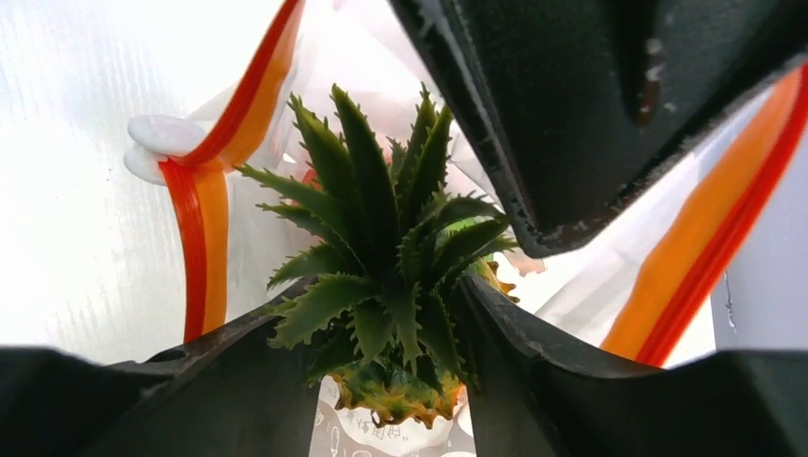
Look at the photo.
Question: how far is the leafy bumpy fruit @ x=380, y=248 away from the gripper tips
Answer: 1.1 in

